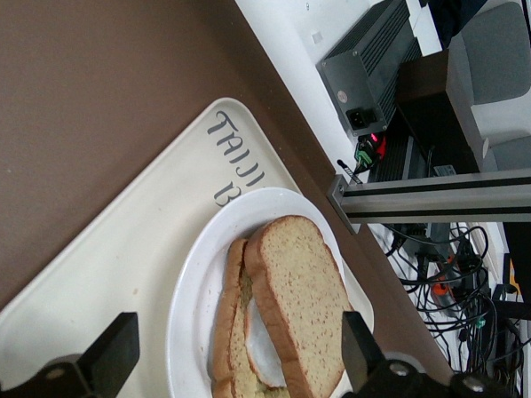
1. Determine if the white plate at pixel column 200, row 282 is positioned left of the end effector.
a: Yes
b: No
a: Yes
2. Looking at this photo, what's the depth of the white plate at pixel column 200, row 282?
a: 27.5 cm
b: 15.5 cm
a: 27.5 cm
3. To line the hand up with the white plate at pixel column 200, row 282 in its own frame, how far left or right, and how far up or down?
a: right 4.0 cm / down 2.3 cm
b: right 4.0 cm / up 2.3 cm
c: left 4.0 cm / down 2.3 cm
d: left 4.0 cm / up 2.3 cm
c: left 4.0 cm / down 2.3 cm
